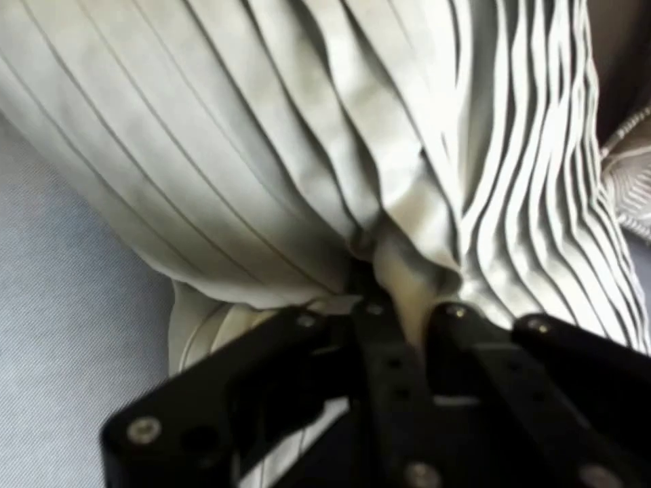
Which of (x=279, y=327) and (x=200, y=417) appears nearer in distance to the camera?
(x=200, y=417)

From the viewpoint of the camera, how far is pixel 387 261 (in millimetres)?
146

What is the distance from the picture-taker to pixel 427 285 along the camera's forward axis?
0.14 metres

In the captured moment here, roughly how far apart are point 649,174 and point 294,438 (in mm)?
292

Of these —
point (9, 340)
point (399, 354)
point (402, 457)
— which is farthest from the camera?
point (9, 340)

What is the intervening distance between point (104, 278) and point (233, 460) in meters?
0.22

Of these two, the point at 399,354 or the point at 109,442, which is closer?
the point at 109,442

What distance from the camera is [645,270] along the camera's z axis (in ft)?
1.32

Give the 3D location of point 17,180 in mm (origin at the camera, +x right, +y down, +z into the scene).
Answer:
(-177, -37, 274)

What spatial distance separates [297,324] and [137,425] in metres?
0.04

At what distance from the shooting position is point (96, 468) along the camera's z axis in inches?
2.91

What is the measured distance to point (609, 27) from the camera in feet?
1.48

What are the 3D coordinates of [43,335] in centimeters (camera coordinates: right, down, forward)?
(-15.4, 5.0, 26.1)

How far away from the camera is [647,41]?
1.500 ft

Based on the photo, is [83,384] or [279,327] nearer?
[279,327]

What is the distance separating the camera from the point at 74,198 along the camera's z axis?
0.922 feet

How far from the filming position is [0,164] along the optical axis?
0.896 feet

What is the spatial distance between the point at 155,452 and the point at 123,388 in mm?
212

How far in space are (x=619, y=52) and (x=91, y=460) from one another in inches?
19.87

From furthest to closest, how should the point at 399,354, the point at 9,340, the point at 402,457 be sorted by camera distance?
the point at 9,340 > the point at 399,354 > the point at 402,457

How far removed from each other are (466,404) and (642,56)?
467 millimetres

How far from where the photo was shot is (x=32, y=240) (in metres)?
0.27

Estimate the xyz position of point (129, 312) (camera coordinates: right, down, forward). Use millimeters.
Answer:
(-113, 39, 278)
